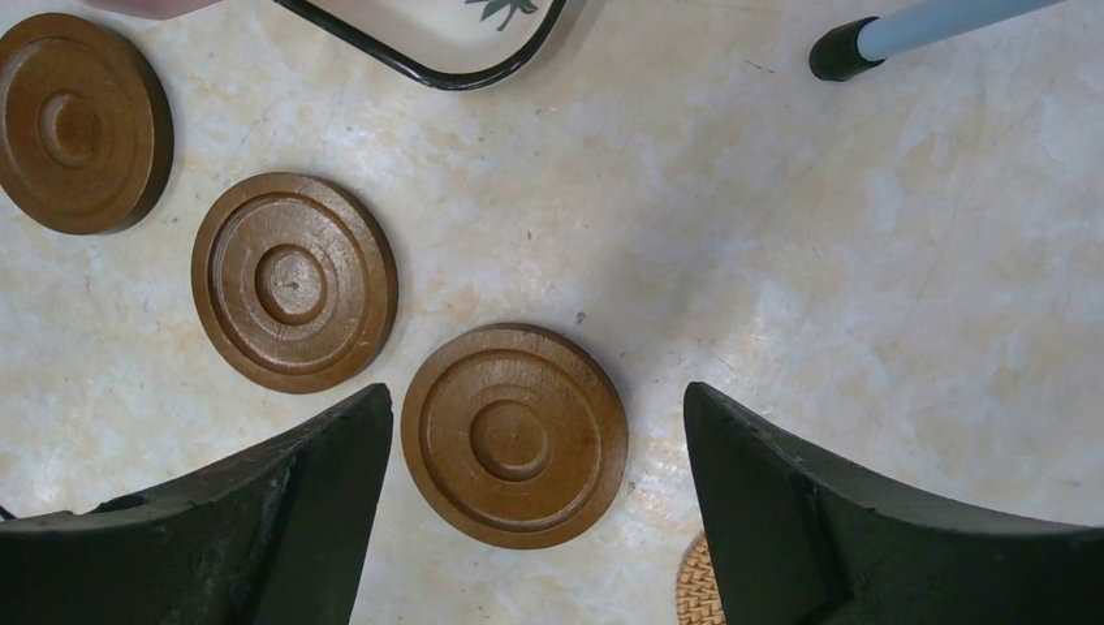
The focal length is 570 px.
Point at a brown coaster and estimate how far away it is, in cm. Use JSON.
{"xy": [516, 430], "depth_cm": 26.8}
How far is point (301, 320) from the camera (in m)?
0.282
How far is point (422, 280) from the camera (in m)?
0.272
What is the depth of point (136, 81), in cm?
27.4
